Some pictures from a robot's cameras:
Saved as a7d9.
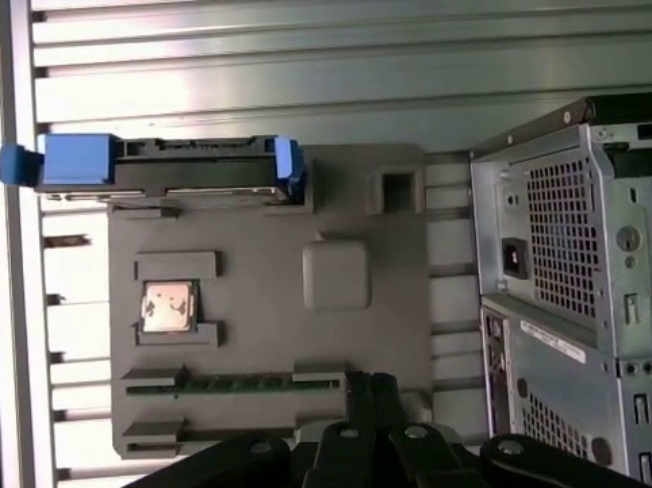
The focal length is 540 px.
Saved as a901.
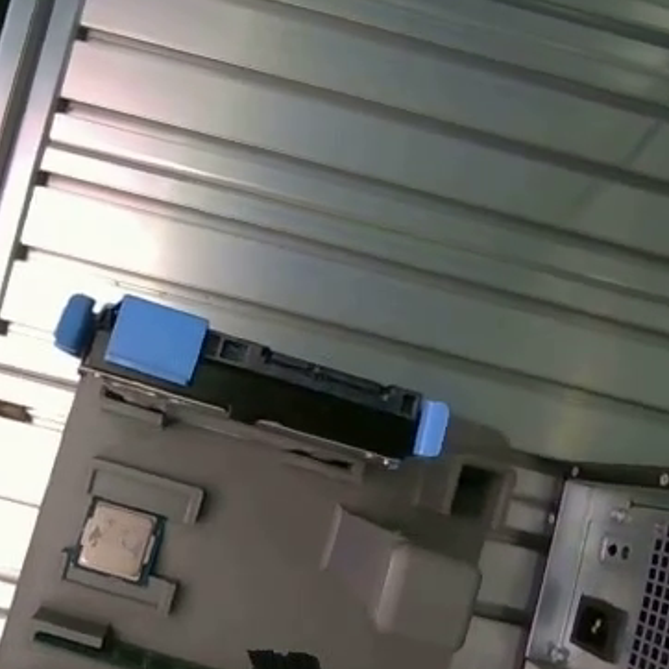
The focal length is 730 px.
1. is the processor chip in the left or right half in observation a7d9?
Left
